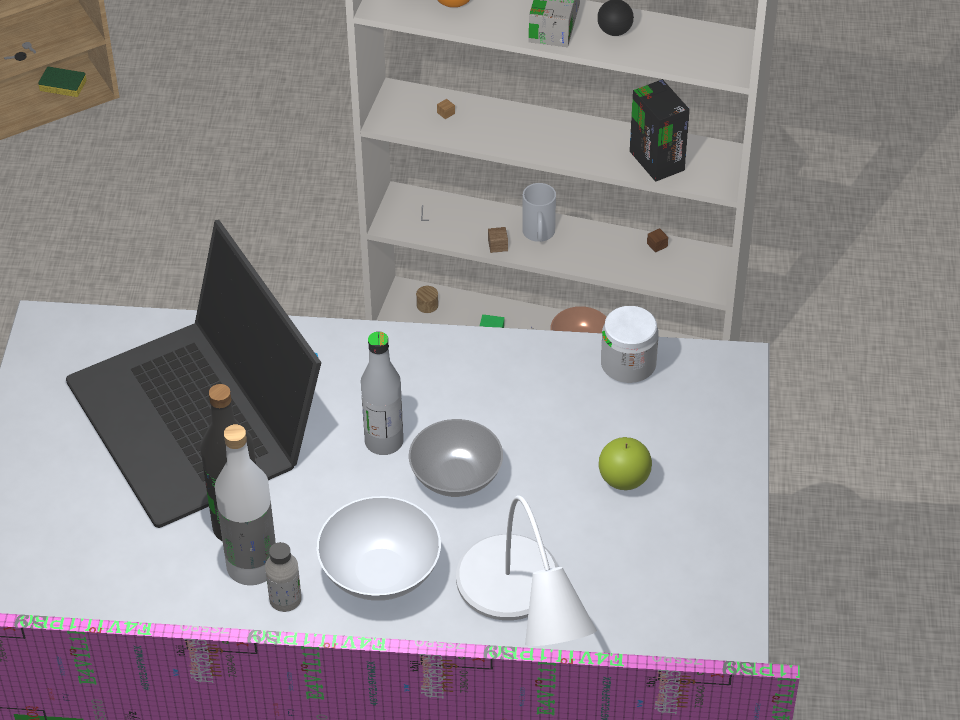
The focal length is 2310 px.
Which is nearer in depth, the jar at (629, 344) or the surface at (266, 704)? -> the surface at (266, 704)
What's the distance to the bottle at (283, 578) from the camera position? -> roughly 10.8 feet
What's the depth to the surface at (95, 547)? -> roughly 11.2 feet
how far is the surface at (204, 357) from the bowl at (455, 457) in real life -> roughly 1.5 feet
